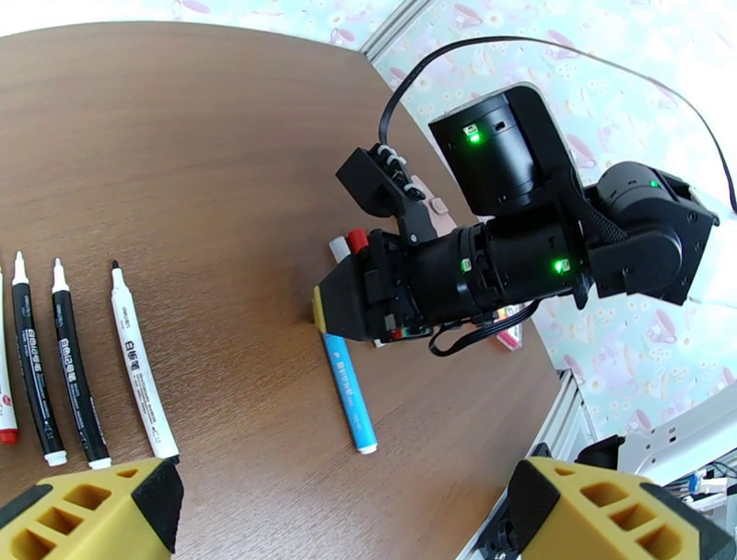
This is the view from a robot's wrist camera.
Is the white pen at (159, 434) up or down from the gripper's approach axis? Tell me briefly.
The gripper should go down.
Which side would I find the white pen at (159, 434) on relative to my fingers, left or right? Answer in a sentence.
Relative to the end effector, the white pen at (159, 434) falls on the left.
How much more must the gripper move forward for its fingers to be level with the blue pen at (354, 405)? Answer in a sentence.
Along the gripper's pointing direction, the blue pen at (354, 405) lies ahead of the fingertips by 16.2 centimeters.
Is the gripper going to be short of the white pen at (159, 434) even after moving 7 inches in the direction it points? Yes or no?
No
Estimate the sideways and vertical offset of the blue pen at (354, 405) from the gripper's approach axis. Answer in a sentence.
The gripper should go 0.2 centimeters to the right and 12.8 centimeters down.
